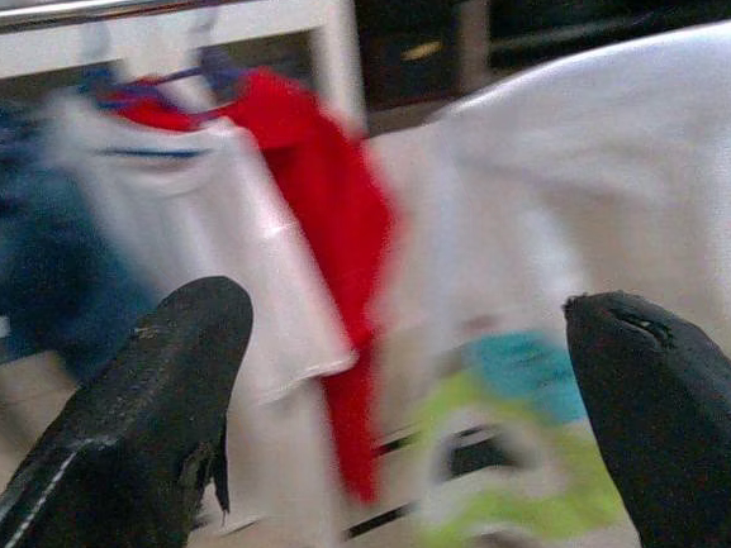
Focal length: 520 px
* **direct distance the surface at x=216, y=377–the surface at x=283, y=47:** 95.0cm
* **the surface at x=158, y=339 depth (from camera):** 7.2cm
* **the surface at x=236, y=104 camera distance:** 50.2cm
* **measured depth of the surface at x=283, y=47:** 91.9cm
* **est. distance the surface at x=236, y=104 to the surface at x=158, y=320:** 46.9cm
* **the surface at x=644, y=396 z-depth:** 7.5cm
